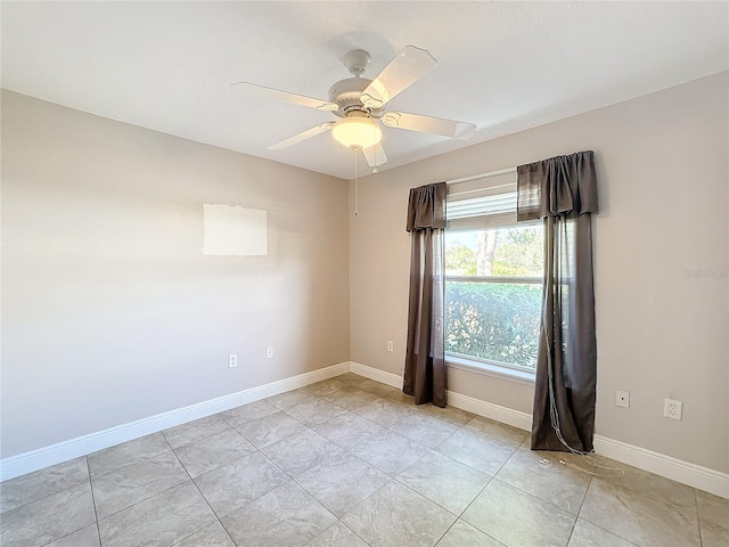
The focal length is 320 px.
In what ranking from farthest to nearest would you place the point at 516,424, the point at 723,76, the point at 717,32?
1. the point at 516,424
2. the point at 723,76
3. the point at 717,32

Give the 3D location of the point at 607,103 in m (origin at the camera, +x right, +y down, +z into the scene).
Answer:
(1.64, -1.15, 2.14)

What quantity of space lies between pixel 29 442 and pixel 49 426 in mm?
117

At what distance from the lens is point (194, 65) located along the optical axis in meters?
1.75

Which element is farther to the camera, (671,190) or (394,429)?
(394,429)

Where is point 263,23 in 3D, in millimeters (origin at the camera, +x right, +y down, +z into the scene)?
(-461, -1143, 1454)

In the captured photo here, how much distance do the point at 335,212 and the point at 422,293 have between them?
5.05 feet

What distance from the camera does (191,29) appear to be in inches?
58.6

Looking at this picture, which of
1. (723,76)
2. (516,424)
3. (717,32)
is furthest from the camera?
(516,424)

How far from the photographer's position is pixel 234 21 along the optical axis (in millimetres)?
1442

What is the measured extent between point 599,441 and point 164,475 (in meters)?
2.93

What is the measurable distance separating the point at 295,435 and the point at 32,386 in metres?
1.77

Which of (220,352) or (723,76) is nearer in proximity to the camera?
(723,76)

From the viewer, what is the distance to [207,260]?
9.40ft

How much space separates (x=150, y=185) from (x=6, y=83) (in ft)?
2.92

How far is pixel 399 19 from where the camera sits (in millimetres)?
1427

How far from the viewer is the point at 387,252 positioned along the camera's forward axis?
356cm

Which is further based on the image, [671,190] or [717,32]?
[671,190]

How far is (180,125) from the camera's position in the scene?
98.0 inches

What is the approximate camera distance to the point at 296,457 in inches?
87.8

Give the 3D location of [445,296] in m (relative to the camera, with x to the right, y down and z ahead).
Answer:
(0.80, 0.23, 3.12)

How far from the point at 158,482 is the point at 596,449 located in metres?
2.91

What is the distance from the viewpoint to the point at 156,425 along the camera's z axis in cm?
258
